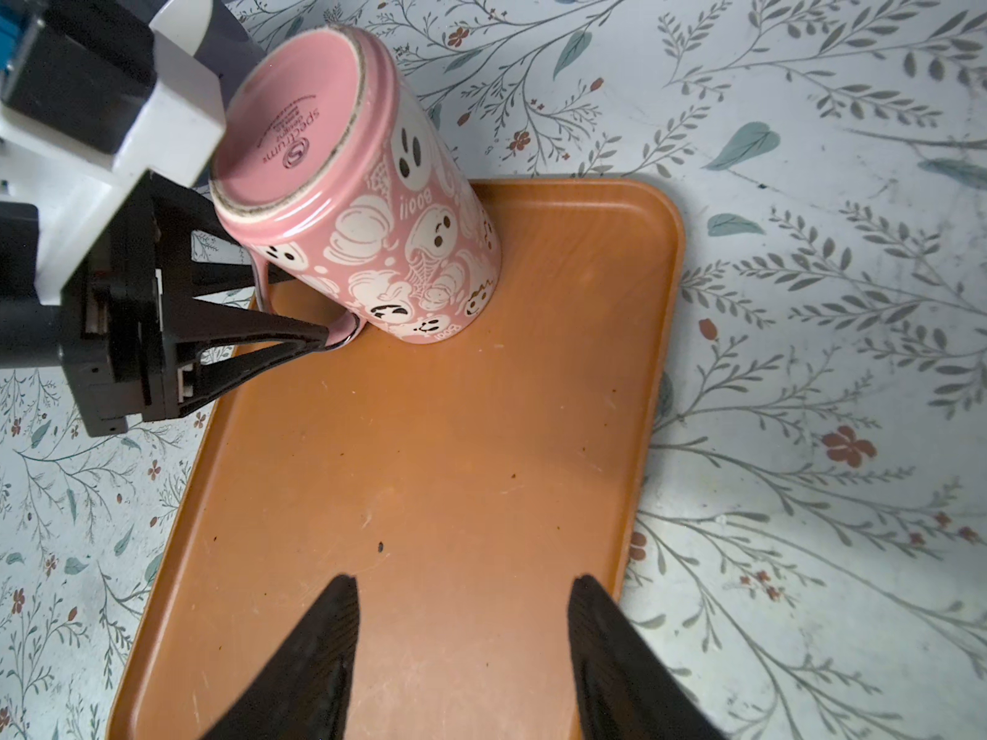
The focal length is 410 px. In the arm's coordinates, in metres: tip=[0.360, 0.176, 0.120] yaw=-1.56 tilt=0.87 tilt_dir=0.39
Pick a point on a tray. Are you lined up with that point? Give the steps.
Tray: pixel (438, 471)
Where the gripper would land if lowered vertically: (553, 552)
Error right in the picture ≈ -0.059 m
Error up in the picture ≈ 0.036 m
Picture right, in the arm's axes = (cos(yaw), sin(yaw)) = (cos(-1.56), sin(-1.56)) = (0.011, -1.000)
Picture up, in the arm's axes = (-sin(yaw), cos(yaw)) = (1.000, 0.011)
Move = error right × picture right + error up × picture up = -0.059 × (0.011, -1.000) + 0.036 × (1.000, 0.011) = (0.035, 0.059) m
Target = tip + move = (0.360, 0.176) + (0.035, 0.059) = (0.395, 0.235) m
Distance to move = √(0.035² + 0.059²) = 0.069 m
Lined up (within 0.02 m)? 0.069 ≥ 0.02, so no
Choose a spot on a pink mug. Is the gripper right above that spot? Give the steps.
Pink mug: pixel (339, 186)
Where the gripper would land if lowered vertically: (553, 552)
Error right in the picture ≈ -0.039 m
Error up in the picture ≈ 0.110 m
Picture right, in the arm's axes = (cos(yaw), sin(yaw)) = (cos(-1.56), sin(-1.56)) = (0.011, -1.000)
Picture up, in the arm's axes = (-sin(yaw), cos(yaw)) = (1.000, 0.011)
Move = error right × picture right + error up × picture up = -0.039 × (0.011, -1.000) + 0.110 × (1.000, 0.011) = (0.110, 0.040) m
Target = tip + move = (0.360, 0.176) + (0.110, 0.040) = (0.470, 0.216) m
Distance to move = √(0.110² + 0.040²) = 0.117 m
Lined up (within 0.02 m)? 0.117 ≥ 0.02, so no
